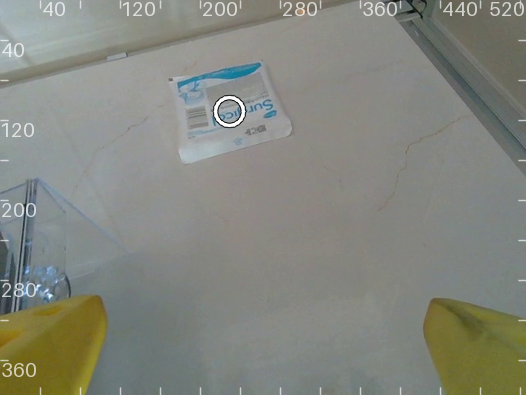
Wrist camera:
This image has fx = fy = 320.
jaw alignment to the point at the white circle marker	Left 3.3 centimeters; up 0.9 centimeters
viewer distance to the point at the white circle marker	29.9 centimeters
